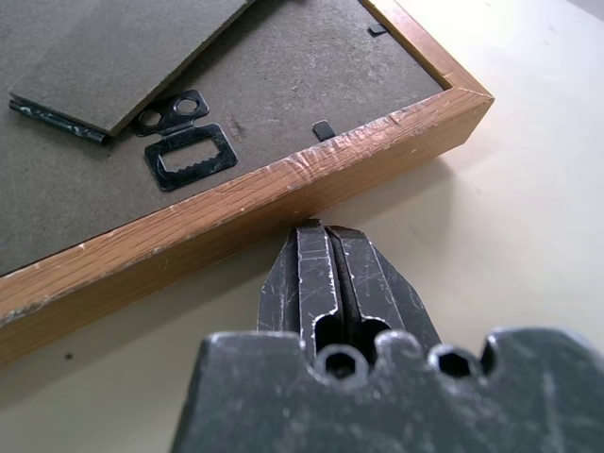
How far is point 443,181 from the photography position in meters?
0.128

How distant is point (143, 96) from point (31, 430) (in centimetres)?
9.1

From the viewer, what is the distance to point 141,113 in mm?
109

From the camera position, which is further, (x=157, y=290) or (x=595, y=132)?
(x=595, y=132)

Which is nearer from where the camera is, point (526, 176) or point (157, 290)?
point (157, 290)

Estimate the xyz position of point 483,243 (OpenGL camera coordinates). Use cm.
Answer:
(5.9, -0.6, -11.7)

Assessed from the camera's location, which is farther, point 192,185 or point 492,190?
point 492,190

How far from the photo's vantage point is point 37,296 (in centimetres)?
7.9

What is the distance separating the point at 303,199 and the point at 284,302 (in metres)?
0.036

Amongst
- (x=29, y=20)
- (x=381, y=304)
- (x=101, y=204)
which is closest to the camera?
(x=381, y=304)

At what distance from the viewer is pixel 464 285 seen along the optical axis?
0.110m

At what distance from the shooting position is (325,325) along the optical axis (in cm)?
6.4

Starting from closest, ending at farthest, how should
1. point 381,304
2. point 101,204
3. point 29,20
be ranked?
point 381,304, point 101,204, point 29,20

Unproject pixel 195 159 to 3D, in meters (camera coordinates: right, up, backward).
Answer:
(-0.028, 0.018, -0.102)

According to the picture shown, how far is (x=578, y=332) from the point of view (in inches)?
4.08

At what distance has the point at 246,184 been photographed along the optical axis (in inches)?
3.65

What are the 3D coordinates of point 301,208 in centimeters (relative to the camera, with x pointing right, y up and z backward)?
(0.1, 0.5, -10.1)

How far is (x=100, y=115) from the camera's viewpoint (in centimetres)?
10.4

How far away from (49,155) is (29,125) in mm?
14

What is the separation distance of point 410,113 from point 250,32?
0.063 m

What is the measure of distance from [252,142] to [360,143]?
0.030m

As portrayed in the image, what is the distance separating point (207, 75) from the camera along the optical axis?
11.6 centimetres

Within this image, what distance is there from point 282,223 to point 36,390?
0.246ft
